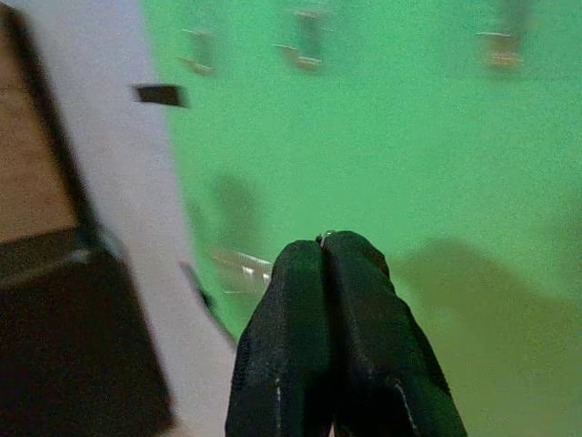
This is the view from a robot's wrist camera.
Length of the straight line joining the spot at (219, 61) and the spot at (548, 284) (cm)? Number only.
21.9

How far away from the viewer does the spot at (564, 24) sit (cm)? Number only.
10.8

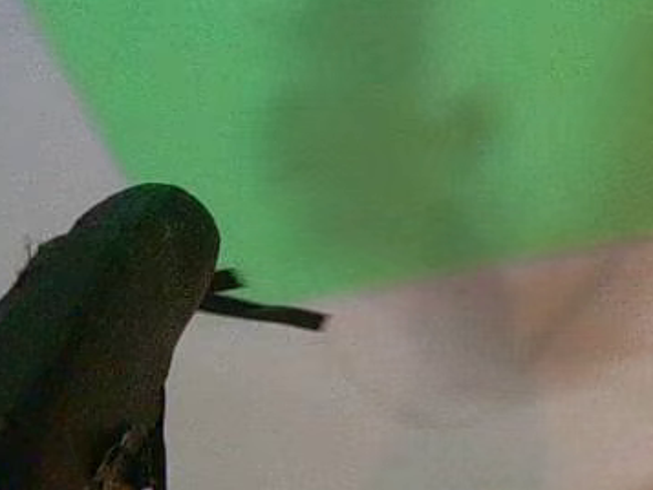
Length of the straight line joining the spot at (72, 441) and the spot at (114, 271) (cm)? Number only.
1.7

How far away from the viewer does the spot at (33, 319) sit (cm)? Number only.
7.1

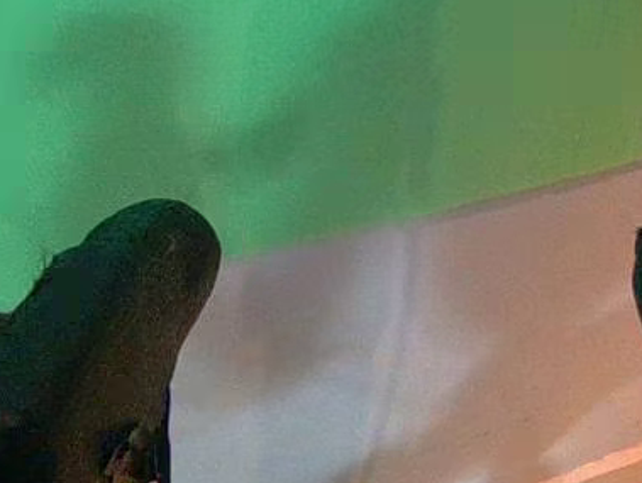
Length of the straight line joining the spot at (121, 390) and the spot at (544, 100) (cm)? Number only.
37.6

How far away from the viewer does the spot at (205, 433) sit (cm)? Number only.
54.9

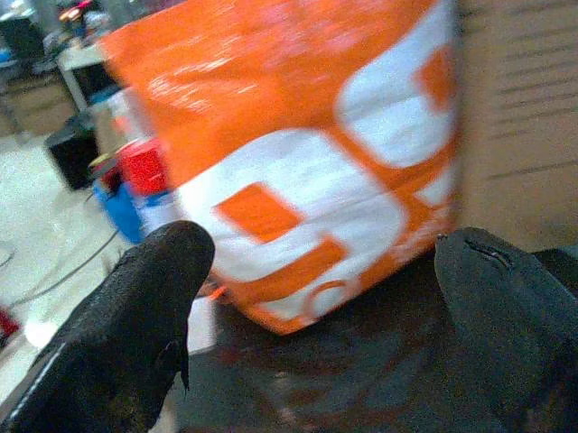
Length of the straight line joining the spot at (113, 319) and the spot at (207, 319) (cm)? Number only.
39.0

How far away from the viewer does the spot at (446, 158) sit (cm)? Number only.
37.5

